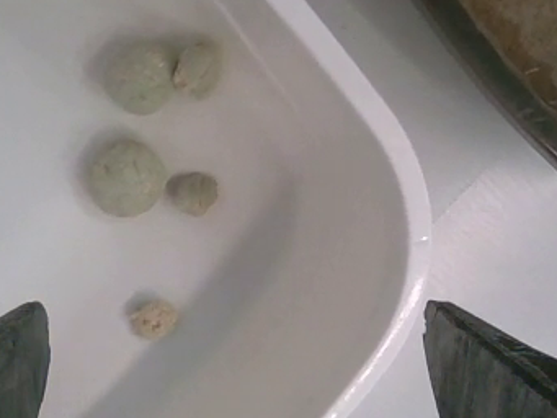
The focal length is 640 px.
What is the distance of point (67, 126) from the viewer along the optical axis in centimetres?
28.4

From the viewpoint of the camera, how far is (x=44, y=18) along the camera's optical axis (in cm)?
27.4

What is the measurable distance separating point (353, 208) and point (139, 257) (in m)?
0.104

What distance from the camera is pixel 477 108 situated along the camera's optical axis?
0.306m

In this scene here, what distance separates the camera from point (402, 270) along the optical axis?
22.4 centimetres

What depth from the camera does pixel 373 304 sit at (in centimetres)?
23.7

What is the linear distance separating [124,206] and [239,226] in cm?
5.4

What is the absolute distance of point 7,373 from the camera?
0.118m

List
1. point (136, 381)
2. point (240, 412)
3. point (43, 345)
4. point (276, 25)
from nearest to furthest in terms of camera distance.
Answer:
point (43, 345) → point (276, 25) → point (240, 412) → point (136, 381)

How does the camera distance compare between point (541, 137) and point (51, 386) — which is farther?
point (51, 386)

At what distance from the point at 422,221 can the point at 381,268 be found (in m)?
0.029

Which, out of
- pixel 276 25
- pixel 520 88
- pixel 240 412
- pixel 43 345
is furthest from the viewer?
pixel 240 412

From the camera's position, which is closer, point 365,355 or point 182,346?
point 365,355

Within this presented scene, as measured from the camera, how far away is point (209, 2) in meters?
0.267

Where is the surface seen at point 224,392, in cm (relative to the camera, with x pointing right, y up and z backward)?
(-2.6, -8.9, -30.2)

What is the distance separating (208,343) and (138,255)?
0.056m

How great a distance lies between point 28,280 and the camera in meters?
0.295

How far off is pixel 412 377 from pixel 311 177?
12.0cm

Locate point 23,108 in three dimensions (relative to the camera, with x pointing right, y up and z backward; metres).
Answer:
(-0.114, 0.045, -0.280)

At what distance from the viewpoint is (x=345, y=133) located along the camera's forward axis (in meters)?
0.233

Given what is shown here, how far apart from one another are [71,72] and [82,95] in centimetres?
1.1

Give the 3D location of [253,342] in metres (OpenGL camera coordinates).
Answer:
(-0.012, -0.065, -0.305)

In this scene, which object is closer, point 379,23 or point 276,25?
point 276,25
